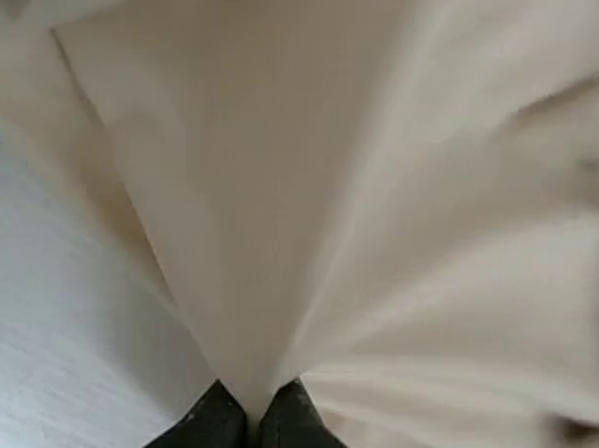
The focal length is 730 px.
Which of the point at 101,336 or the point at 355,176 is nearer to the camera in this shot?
the point at 355,176

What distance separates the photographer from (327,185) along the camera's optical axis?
18.7 centimetres

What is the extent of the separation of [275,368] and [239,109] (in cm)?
8.2

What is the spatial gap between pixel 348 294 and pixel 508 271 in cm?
6.9

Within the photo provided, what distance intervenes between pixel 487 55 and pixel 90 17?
0.12 m

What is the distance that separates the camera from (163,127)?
197mm

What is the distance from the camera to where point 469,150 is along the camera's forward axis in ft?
0.79

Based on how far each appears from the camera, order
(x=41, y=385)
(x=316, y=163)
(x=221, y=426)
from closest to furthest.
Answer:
(x=221, y=426), (x=316, y=163), (x=41, y=385)

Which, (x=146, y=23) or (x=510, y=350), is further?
(x=510, y=350)

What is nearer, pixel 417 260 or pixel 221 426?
pixel 221 426

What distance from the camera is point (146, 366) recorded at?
23.1 cm

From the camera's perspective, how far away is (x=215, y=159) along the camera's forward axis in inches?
7.55

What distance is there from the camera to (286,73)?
19.7 cm

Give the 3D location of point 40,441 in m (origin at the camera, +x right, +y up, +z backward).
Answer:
(-0.081, -0.068, -0.221)

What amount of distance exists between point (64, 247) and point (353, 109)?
9.1 centimetres

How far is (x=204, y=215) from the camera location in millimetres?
185

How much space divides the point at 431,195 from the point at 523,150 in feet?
0.14

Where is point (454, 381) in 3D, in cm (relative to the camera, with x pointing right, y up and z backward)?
(5.3, -5.4, -24.7)

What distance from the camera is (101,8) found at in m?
0.20

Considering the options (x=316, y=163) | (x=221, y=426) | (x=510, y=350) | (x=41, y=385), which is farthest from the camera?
(x=510, y=350)

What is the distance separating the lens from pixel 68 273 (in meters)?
0.21

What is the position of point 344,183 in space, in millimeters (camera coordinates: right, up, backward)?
(11, 10, -189)
